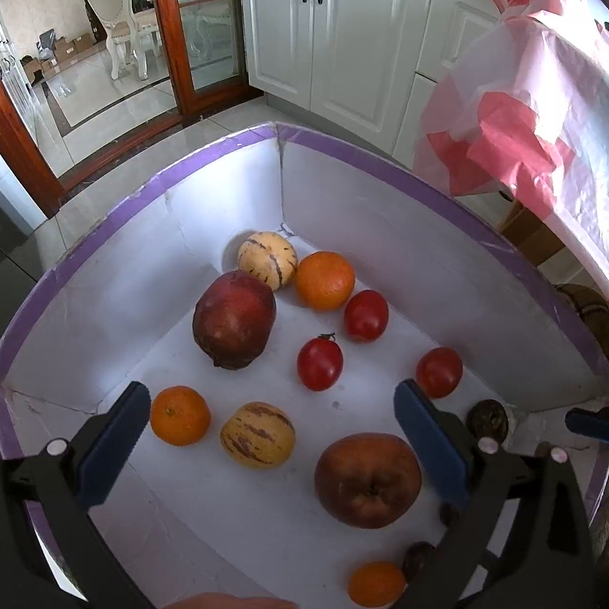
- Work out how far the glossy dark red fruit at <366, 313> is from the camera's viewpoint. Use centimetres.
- 21.8 cm from the camera.
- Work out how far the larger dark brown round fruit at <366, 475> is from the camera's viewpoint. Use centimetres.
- 14.3 cm from the camera.
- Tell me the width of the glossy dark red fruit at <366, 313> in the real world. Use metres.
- About 0.036 m.
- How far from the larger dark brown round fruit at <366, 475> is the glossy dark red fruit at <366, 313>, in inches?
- I'd say 4.7 in.
